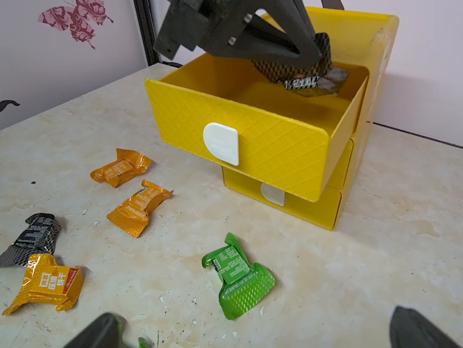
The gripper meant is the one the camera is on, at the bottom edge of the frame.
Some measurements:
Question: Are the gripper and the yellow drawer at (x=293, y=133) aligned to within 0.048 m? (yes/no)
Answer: yes

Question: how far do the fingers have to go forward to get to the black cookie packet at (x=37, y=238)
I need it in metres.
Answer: I'd say 0.232 m.

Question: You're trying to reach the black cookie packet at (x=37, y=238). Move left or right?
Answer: Left, no doubt.

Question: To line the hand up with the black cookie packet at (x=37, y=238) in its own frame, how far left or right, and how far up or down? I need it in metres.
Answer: Shift 0.295 m left and 0.163 m down.

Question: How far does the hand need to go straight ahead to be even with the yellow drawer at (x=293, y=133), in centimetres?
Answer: 14.0 cm ahead.

